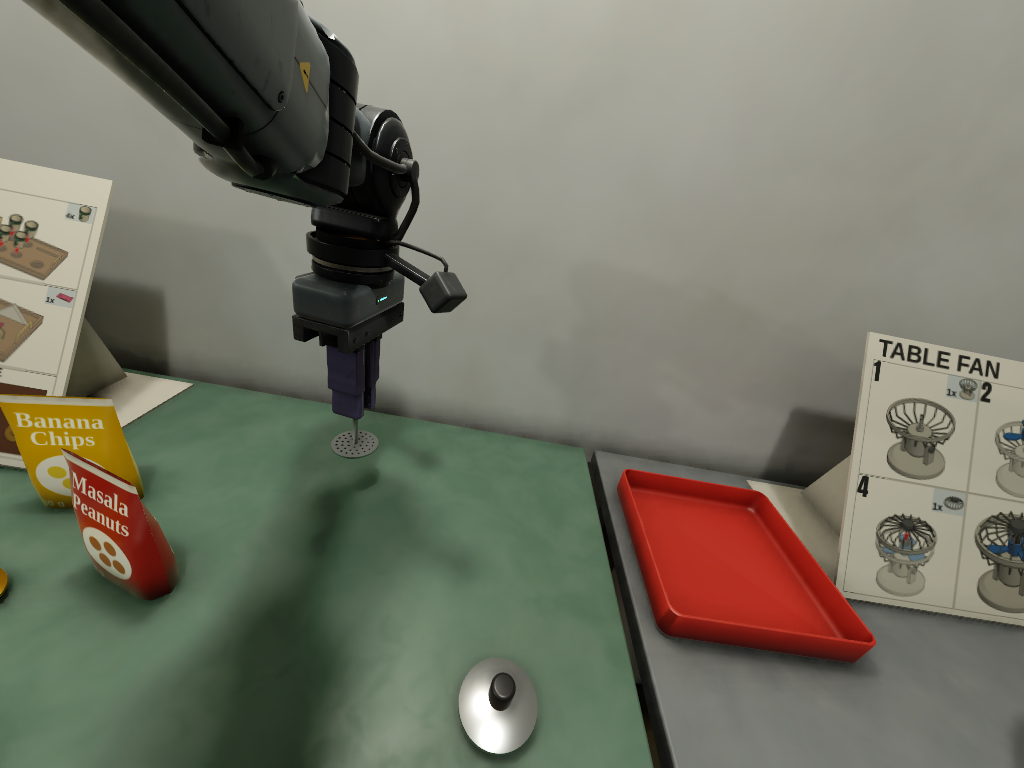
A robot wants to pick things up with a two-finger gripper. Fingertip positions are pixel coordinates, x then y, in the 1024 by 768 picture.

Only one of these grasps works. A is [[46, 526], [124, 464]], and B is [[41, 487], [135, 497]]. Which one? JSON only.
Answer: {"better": "A", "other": "finger_hits_object"}

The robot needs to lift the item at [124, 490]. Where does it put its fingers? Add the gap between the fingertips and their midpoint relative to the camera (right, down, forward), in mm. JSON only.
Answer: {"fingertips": [[73, 522], [137, 483]], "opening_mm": 41, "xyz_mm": [-292, 85, 279]}

